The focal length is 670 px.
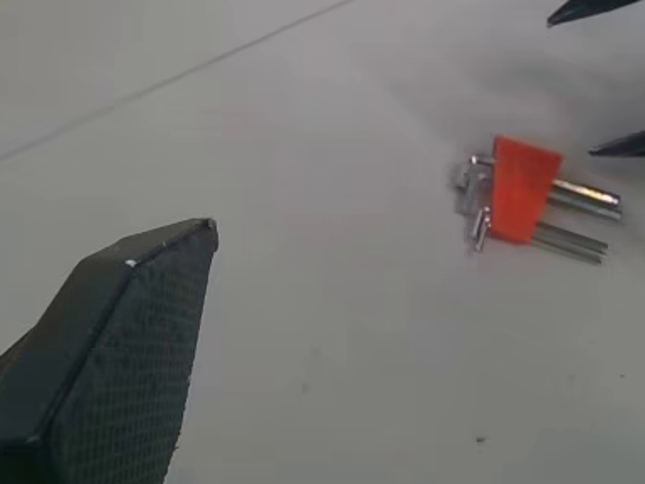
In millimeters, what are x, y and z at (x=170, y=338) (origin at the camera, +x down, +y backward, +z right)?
(12, -86, -19)

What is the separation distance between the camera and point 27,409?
0.06 metres

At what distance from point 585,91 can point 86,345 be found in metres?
0.29

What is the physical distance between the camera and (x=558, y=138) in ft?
0.93

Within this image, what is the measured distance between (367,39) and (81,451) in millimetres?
284

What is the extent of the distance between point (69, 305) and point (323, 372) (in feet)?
0.50

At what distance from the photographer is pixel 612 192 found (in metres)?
0.27

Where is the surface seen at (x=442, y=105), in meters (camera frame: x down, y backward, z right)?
(-0.062, -0.292, 0.054)

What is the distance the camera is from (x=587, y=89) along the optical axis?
0.30 m

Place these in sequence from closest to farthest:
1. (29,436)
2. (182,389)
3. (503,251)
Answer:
(29,436), (182,389), (503,251)

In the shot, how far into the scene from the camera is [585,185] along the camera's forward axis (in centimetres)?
26.7

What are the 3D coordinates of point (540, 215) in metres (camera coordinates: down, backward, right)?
(-0.010, -0.255, 0.085)

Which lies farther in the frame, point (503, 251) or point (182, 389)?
point (503, 251)

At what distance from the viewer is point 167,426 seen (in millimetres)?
85

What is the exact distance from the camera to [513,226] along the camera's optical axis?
0.25 m

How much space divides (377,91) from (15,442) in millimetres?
257

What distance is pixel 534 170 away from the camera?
0.27 metres

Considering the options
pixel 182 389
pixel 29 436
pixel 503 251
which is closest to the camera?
pixel 29 436

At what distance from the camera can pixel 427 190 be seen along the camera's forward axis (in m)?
0.26

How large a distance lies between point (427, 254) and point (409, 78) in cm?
9.8

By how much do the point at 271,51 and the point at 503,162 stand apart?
12.2 centimetres

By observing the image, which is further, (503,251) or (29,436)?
(503,251)
